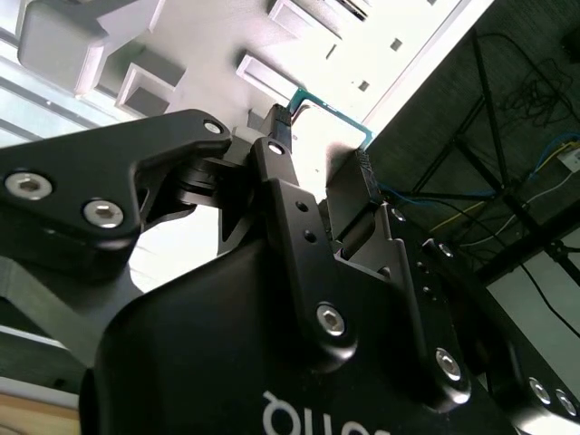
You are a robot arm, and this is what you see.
The distance between the lens and the cpu located at (336, 115) is 14.9 cm.
Given the spot at (124, 277) and the spot at (236, 235), the farther one from the lens is the spot at (236, 235).
Measured point to point, the spot at (43, 166) and the spot at (236, 235) are 5.3 cm apart.
In camera coordinates, the spot at (121, 179) has a depth of 7.5 cm.
The Euclidean distance from the spot at (266, 230) to the cpu located at (336, 115) measures 7.9 cm.
Ranking the spot at (43, 166) and the spot at (266, 230) by depth, the farther comes out as the spot at (266, 230).
